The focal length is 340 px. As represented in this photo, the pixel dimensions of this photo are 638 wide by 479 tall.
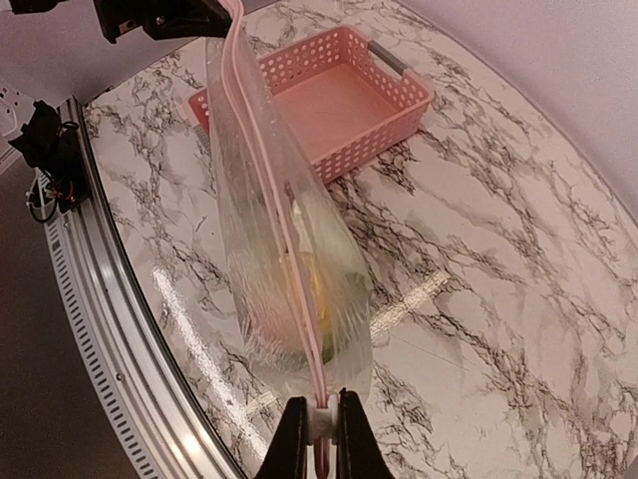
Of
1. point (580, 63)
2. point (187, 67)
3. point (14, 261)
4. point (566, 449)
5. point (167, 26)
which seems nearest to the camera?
point (167, 26)

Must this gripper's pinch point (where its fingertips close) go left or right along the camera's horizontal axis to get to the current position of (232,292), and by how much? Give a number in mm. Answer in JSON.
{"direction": "left", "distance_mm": 92}

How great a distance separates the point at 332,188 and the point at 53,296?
1.540ft

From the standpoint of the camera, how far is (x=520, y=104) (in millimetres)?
503

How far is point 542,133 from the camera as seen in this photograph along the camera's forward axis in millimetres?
480

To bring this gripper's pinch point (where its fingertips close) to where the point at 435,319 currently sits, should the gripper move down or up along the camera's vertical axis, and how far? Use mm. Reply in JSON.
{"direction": "down", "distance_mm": 49}

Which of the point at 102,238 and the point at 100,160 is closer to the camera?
the point at 102,238

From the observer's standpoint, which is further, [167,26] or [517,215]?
[517,215]

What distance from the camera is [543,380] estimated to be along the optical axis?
0.347 meters

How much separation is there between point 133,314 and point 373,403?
331 mm

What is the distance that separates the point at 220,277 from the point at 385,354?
22.5 cm

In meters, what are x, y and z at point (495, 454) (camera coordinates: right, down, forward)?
(0.227, 0.267, 0.321)

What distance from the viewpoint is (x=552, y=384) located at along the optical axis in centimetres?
34.3

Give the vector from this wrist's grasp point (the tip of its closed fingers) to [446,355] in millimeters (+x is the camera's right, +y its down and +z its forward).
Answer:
(161, 90, 281)

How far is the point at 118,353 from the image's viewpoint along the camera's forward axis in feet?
1.311

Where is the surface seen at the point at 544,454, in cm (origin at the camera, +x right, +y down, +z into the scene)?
(30.2, 28.1, 31.0)

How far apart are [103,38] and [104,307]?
55.0cm

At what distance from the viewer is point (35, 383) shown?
386 mm

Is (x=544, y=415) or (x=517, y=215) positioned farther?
(x=517, y=215)

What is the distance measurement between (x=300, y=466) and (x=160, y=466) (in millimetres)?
415

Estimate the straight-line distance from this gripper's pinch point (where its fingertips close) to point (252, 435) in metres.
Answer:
0.327

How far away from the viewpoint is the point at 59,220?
0.486 metres

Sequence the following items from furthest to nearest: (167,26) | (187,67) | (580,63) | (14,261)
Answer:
(187,67)
(14,261)
(580,63)
(167,26)

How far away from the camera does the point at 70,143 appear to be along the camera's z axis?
541 millimetres

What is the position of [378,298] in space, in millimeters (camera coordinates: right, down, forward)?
(81, 75, 406)

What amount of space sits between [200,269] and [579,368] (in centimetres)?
53.6

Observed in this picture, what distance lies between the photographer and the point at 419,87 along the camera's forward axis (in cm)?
42.7
